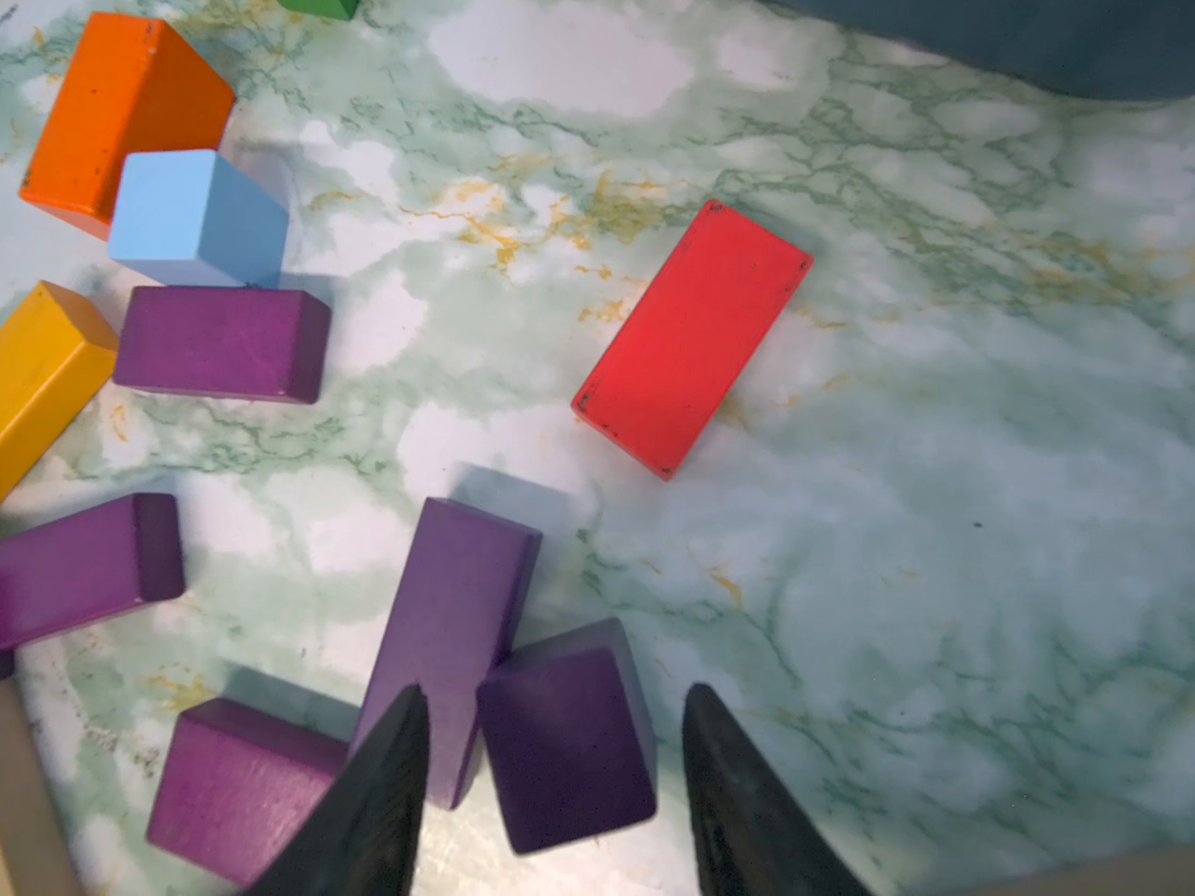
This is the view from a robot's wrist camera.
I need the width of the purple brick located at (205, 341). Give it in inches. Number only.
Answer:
1.2
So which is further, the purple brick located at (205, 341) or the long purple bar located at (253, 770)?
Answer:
purple brick
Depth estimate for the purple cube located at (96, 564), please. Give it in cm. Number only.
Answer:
14.4
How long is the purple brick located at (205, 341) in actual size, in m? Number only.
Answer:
0.060
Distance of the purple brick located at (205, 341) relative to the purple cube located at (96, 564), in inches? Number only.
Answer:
2.5
